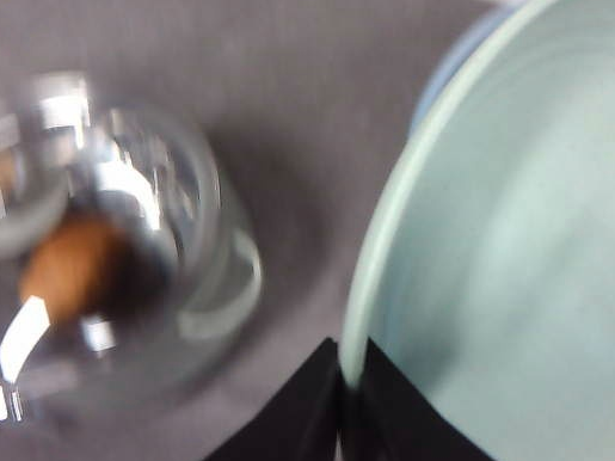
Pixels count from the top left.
Prompt: In this image, which is closer: the spot at pixel x=289, y=257 or the spot at pixel x=582, y=459? Answer in a sentence.
Response: The nearer one is the spot at pixel x=582, y=459.

Prompt: Quick check: how far is the spot at pixel x=63, y=449 from the spot at pixel x=340, y=432? Answer in inches. Roughly is fine. Tell me briefly.
Response: Estimated: 16 inches.

Prompt: Depth to the spot at pixel x=208, y=243, please. Answer in inches. Roughly is fine. Answer in a sentence.
Response: It's roughly 14 inches from the lens.

Prompt: Please give distance of the spot at pixel x=289, y=257 from the spot at pixel x=406, y=388. Answer in inches. Roughly is fine. Tell me briefly.
Response: Estimated: 16 inches.

Prompt: Estimate the distance that separates the spot at pixel x=582, y=459 and the spot at pixel x=208, y=243. Answer in inches. Roughly is fine. Answer in a sentence.
Response: It comes to 10 inches.

Prompt: Which is nearest the camera out of the spot at pixel x=63, y=449 and the spot at pixel x=406, y=388? Answer in a sentence.
Response: The spot at pixel x=406, y=388 is the nearer one.

Prompt: Find the distance between the spot at pixel x=598, y=133 and the camera. Answer in inches. Roughly is fine. Tell me briefly.
Response: 6 inches from the camera.

Prompt: Find the distance between the spot at pixel x=340, y=432 and the camera. Answer in inches. Roughly is fine. Tell me briefly.
Response: 4 inches from the camera.

